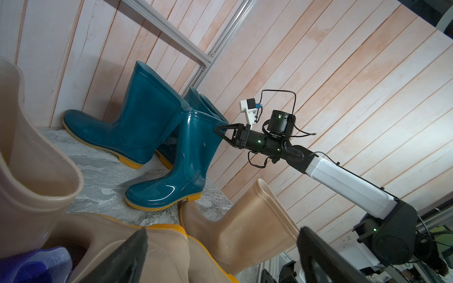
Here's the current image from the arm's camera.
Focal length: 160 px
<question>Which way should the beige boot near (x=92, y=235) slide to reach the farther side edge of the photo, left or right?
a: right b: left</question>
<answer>a</answer>
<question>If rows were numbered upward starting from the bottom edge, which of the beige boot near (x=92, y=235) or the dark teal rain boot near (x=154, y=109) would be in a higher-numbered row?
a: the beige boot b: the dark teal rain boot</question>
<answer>b</answer>
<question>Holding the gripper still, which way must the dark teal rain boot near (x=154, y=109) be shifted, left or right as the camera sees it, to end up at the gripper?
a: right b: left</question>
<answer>a</answer>
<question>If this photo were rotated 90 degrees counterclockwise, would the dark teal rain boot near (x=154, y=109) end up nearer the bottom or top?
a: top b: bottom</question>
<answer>b</answer>
